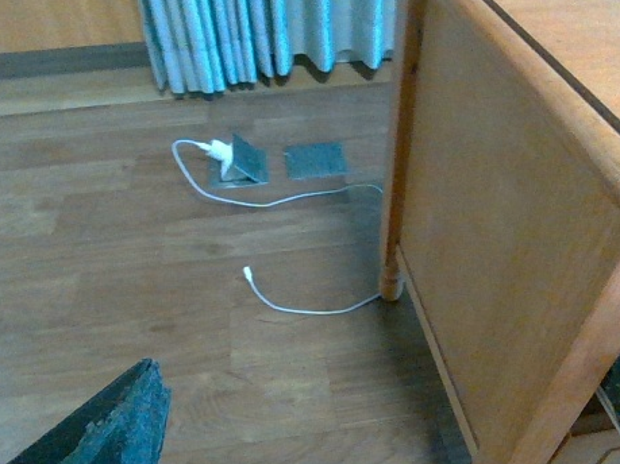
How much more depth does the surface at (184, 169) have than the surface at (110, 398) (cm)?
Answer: 106.8
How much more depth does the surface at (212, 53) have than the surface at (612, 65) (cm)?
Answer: 104.8
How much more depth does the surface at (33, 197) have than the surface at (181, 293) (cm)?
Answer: 20.3
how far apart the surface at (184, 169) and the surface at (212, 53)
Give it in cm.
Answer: 33.7
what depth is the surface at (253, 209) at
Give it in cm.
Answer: 104.7
